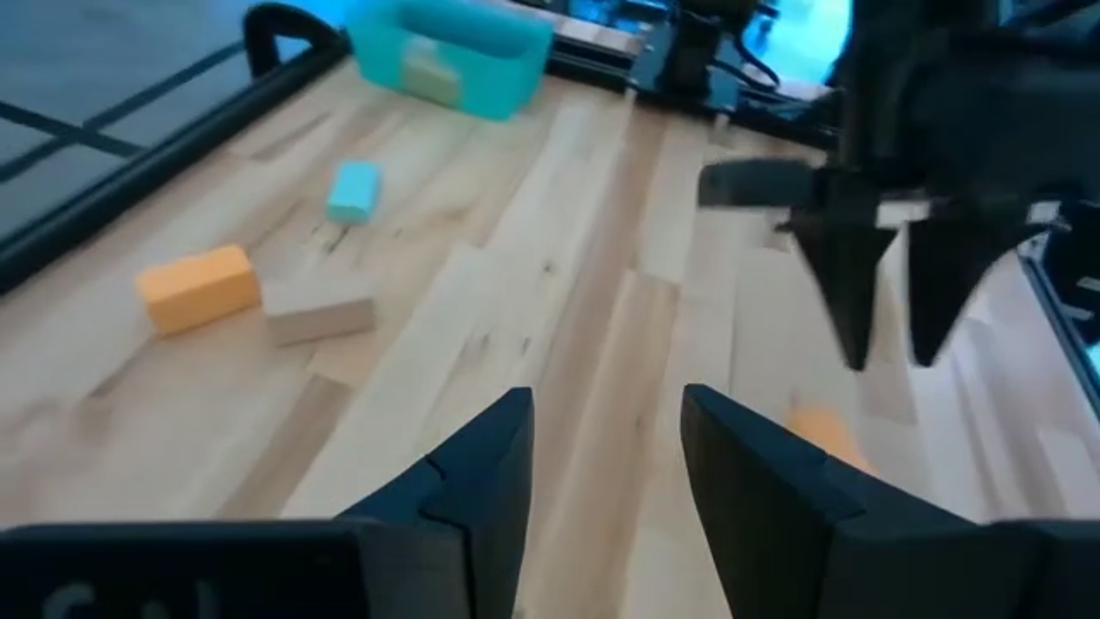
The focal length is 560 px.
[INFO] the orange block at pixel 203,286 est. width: 4.1 cm
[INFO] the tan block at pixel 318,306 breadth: 3.9 cm
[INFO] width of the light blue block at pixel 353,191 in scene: 3.4 cm
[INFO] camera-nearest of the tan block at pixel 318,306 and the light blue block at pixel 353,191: the tan block
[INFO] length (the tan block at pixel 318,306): 6.1 cm
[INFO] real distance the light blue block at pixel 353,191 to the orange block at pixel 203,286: 13.9 cm
